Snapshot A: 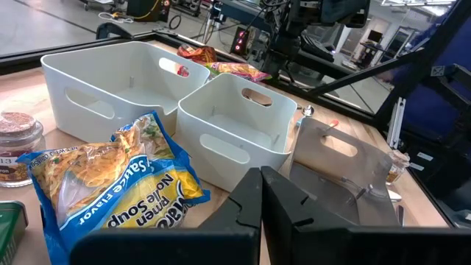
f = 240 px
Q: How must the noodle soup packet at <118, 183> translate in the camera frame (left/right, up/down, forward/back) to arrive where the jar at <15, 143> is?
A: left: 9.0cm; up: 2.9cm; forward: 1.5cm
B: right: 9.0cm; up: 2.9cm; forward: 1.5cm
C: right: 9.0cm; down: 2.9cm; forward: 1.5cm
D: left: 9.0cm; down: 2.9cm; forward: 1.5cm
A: A
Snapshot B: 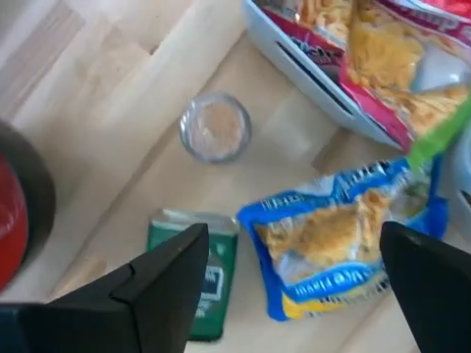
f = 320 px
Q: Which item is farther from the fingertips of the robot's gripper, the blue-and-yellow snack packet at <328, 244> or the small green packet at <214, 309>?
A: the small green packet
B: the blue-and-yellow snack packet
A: A
